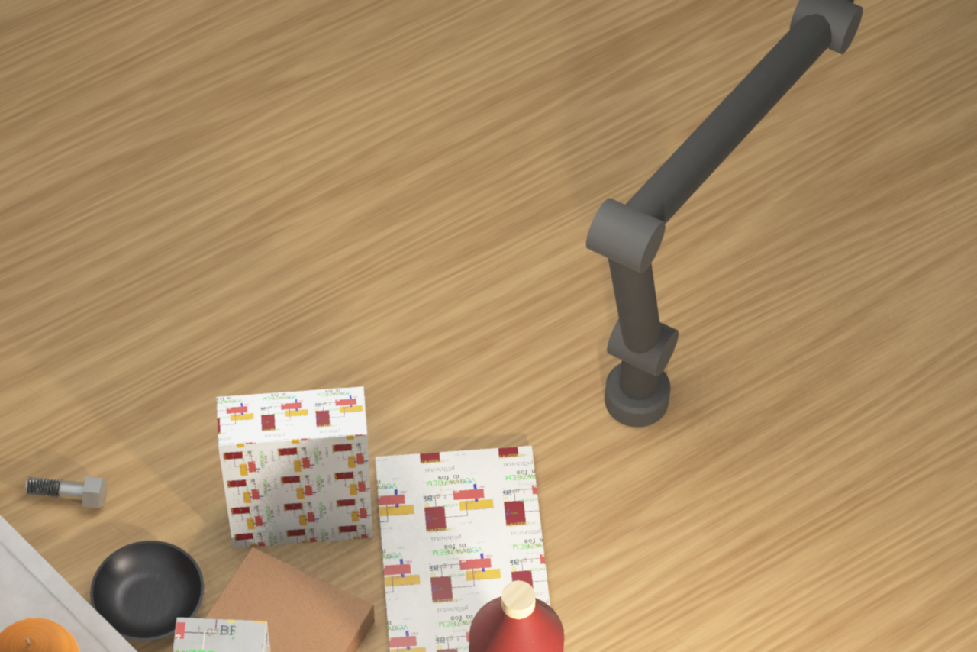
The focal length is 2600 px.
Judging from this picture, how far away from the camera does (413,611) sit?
2647 millimetres

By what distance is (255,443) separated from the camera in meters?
2.536

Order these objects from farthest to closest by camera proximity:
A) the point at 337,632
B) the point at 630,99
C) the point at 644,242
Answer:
the point at 630,99 > the point at 337,632 > the point at 644,242

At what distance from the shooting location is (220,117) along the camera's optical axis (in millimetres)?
3024

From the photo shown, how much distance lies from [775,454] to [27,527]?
795 millimetres

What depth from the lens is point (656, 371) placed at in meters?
2.696

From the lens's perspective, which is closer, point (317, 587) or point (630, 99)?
point (317, 587)

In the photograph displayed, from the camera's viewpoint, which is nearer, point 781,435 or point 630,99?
point 781,435

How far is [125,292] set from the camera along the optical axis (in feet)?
9.462

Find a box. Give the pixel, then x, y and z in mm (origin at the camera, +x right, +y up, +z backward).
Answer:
(294,607), at (-196, -284, -2622)

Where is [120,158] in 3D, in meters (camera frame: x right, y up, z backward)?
(-0.424, 0.193, -2.989)

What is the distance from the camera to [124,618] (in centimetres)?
265.0

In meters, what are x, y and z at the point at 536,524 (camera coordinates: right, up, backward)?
(0.051, -0.206, -2.706)

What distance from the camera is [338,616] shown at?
2.617 meters

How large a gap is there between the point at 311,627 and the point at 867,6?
1.071 m

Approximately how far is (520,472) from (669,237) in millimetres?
363

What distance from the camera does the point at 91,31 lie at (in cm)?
309.5

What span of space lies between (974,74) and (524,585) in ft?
3.482
